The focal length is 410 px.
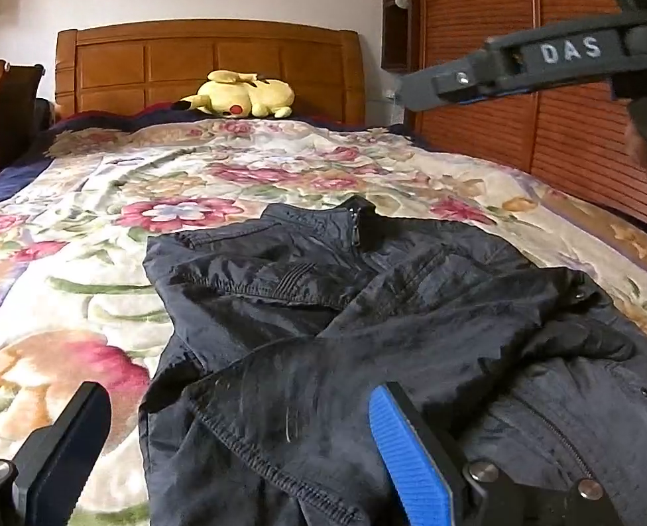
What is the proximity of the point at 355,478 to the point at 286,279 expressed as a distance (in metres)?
0.208

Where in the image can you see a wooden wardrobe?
(548, 4)

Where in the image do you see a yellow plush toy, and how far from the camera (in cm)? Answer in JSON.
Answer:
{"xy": [242, 95], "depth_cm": 148.3}

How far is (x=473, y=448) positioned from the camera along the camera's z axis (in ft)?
0.717

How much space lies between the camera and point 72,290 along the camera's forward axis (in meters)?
0.365

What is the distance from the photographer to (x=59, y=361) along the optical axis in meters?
0.264

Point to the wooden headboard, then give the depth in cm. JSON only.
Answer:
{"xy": [209, 58], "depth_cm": 157.5}

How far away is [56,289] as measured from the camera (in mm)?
360

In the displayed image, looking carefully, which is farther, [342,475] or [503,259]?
[503,259]

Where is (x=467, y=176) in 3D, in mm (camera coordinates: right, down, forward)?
(363, -211, 957)

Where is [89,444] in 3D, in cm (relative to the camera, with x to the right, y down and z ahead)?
(-5.6, 4.5, 8.2)

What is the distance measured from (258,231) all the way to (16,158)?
3.286 ft

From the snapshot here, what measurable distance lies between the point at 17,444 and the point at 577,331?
1.498ft

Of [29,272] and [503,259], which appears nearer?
[29,272]

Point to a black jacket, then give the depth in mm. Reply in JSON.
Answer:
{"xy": [356, 355], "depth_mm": 280}

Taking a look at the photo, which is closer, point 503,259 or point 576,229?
point 503,259

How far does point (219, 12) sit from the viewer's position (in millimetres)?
1582

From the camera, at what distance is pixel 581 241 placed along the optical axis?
666mm

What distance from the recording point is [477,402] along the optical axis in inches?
9.99

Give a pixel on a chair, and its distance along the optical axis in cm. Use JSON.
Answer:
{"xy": [6, 111], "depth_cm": 86.2}

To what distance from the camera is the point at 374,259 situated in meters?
0.490

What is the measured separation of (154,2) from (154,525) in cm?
194.5
